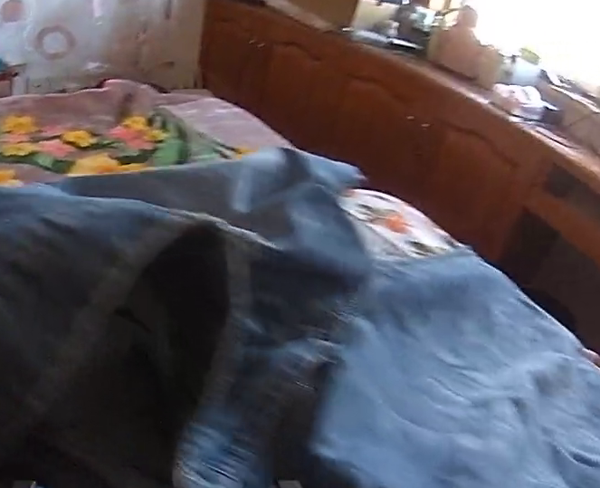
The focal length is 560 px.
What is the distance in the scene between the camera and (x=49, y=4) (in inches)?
67.45

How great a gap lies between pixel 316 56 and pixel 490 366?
161.6 cm

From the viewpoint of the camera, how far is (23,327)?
0.482 feet

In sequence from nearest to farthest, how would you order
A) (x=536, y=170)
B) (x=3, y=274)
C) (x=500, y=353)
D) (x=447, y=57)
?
(x=3, y=274) < (x=500, y=353) < (x=536, y=170) < (x=447, y=57)

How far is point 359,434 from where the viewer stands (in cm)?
25.1

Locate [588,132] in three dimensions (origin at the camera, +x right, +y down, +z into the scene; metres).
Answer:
(0.878, -0.367, 1.501)

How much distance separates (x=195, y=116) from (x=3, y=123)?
48.6 centimetres

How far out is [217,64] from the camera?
2172 millimetres

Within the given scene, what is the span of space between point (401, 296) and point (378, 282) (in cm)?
1.8

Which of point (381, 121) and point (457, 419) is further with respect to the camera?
point (381, 121)

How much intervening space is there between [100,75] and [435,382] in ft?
6.50

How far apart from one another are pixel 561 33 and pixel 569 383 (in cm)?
163.5

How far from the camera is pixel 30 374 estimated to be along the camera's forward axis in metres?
0.14

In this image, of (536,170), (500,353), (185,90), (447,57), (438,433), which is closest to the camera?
(438,433)

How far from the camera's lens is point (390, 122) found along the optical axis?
5.460 feet

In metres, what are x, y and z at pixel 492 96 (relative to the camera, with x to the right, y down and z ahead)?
(0.583, -0.448, 1.553)

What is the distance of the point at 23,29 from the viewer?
5.552 ft

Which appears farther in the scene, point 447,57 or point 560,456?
point 447,57

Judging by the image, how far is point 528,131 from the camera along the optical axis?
1349 millimetres

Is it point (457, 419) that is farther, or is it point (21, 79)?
point (21, 79)

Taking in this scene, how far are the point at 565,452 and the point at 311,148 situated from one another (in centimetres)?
165.6

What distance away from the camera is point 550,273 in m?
1.71

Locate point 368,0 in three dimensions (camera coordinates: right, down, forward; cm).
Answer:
(26.6, -81.2, 173.9)
